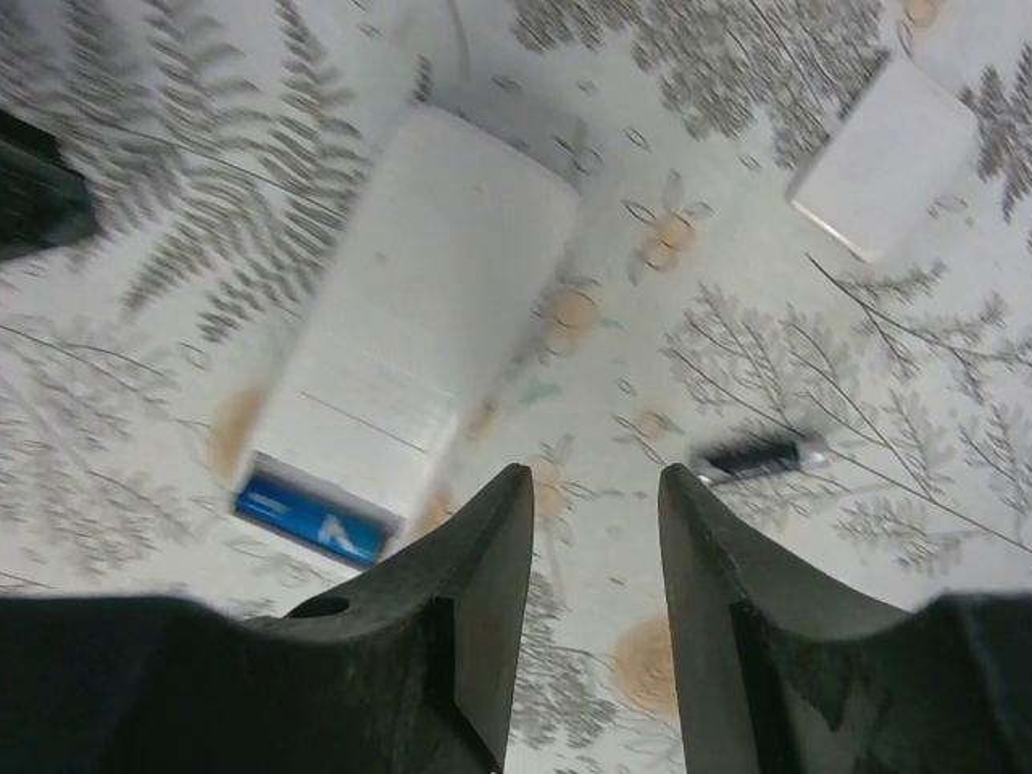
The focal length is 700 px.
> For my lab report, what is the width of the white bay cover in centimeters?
3.4 cm
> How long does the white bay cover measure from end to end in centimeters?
4.9 cm
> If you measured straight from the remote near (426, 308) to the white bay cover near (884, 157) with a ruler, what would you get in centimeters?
13.4 cm
